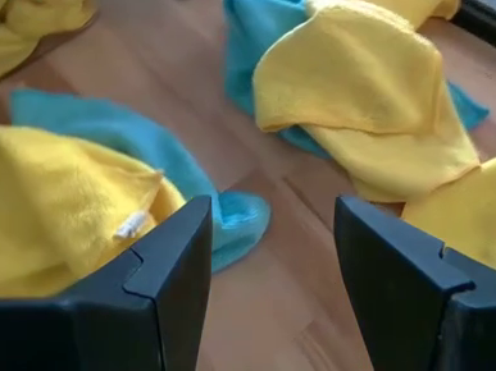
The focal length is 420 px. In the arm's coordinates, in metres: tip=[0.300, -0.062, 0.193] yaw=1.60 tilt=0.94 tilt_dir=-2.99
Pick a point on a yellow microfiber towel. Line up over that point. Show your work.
Yellow microfiber towel: pixel (350, 78)
Where the gripper would land: (308, 330)
Offset right in the image ≈ 0.048 m
Offset up in the image ≈ 0.165 m
Image right, in the arm's axes = (cos(yaw), sin(yaw)) = (cos(1.60), sin(1.60)) = (-0.029, 1.000)
Image up, in the arm's axes = (-sin(yaw), cos(yaw)) = (-1.000, -0.029)
Move = offset right * image right + offset up * image up = 0.048 * (-0.029, 1.000) + 0.165 * (-1.000, -0.029) = (-0.166, 0.043) m
Goal = tip + move = (0.300, -0.062) + (-0.166, 0.043) = (0.134, -0.019) m
Distance to move = sqrt((-0.166)^2 + 0.043^2) = 0.171 m
Lined up to begin with (within 0.02 m)? 0.171 >= 0.02, so no
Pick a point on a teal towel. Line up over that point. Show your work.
Teal towel: pixel (262, 13)
Where the gripper would land: (308, 330)
Offset right in the image ≈ -0.015 m
Offset up in the image ≈ 0.243 m
Image right, in the arm's axes = (cos(yaw), sin(yaw)) = (cos(1.60), sin(1.60)) = (-0.029, 1.000)
Image up, in the arm's axes = (-sin(yaw), cos(yaw)) = (-1.000, -0.029)
Move = offset right * image right + offset up * image up = -0.015 * (-0.029, 1.000) + 0.243 * (-1.000, -0.029) = (-0.243, -0.022) m
Goal = tip + move = (0.300, -0.062) + (-0.243, -0.022) = (0.057, -0.084) m
Distance to move = sqrt((-0.243)^2 + (-0.022)^2) = 0.244 m
Lined up to begin with (within 0.02 m)? 0.244 >= 0.02, so no
